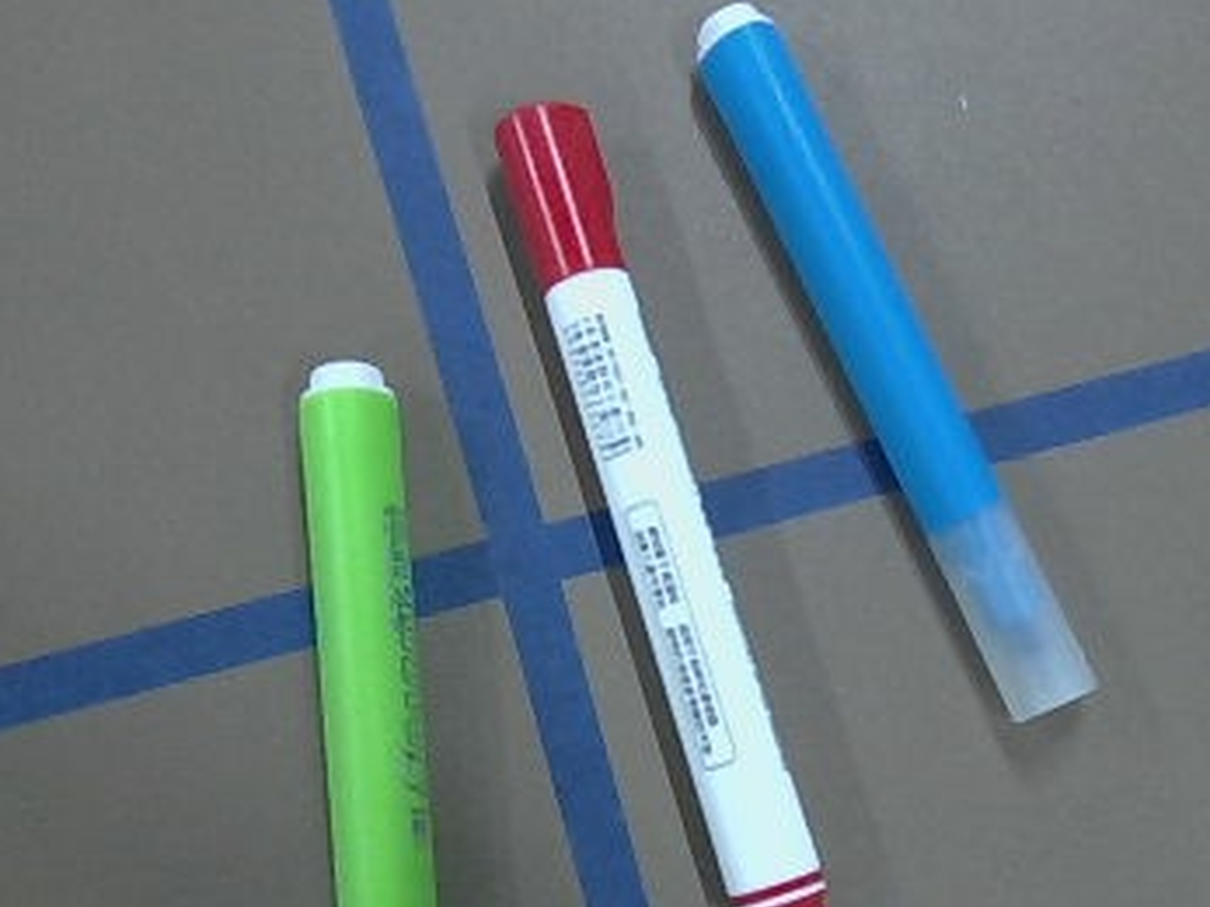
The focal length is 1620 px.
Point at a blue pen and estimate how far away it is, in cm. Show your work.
Location: (747, 68)
Edge pixels: (721, 13), (1058, 706)
Size in pixels = √((1058 - 721)² + (706 - 13)²) = 771 px
Real size ≈ 13.2 cm
Depth = focal length × real size / size in pixels = 1620 × 13.2 / 771 = 27.7 cm
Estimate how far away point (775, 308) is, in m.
0.284
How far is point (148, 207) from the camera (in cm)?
27.6
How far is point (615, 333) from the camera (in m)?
0.267
